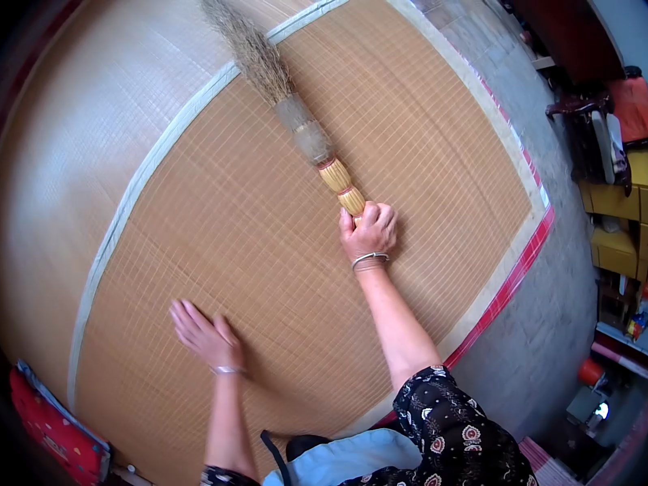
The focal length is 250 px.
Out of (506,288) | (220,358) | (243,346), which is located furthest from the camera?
(506,288)

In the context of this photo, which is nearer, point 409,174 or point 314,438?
point 409,174

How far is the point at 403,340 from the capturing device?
0.33m

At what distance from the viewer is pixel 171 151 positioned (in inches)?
12.71

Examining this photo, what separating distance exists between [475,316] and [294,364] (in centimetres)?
44.0

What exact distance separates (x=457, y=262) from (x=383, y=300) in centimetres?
22.6

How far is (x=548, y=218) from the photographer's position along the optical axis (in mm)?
531

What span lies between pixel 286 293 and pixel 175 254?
0.21m

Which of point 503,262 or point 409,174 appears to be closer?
point 409,174

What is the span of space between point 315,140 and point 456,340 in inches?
21.04

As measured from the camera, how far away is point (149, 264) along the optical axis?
1.203 ft

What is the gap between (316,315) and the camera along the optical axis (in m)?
0.44

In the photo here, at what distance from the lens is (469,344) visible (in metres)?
0.56

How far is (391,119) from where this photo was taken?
0.39 meters

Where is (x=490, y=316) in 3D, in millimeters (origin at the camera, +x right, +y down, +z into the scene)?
(455, 206, 557)

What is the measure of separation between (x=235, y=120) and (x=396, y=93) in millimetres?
285

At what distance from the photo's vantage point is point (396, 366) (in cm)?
32.3

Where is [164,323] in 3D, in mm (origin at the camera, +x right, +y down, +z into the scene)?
(-307, 152, 390)

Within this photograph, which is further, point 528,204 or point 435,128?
point 528,204

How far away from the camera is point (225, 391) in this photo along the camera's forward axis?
1.138ft

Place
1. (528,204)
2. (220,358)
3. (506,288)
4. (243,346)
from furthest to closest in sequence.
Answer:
(506,288) > (528,204) > (243,346) > (220,358)

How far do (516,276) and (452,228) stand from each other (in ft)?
1.02

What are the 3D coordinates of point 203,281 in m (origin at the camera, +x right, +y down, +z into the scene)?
(-0.208, 0.065, 0.393)
